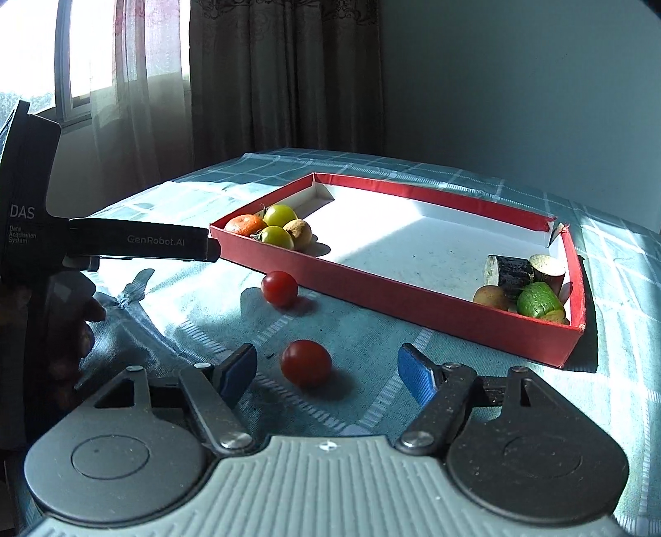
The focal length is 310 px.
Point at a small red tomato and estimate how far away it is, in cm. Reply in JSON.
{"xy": [306, 363], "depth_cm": 15.7}
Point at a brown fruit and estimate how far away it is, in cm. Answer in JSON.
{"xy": [298, 233], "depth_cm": 27.8}
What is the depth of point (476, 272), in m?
0.254
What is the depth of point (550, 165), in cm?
82.5
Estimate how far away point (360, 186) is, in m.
0.381
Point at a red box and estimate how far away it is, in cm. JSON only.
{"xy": [393, 297], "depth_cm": 20.0}
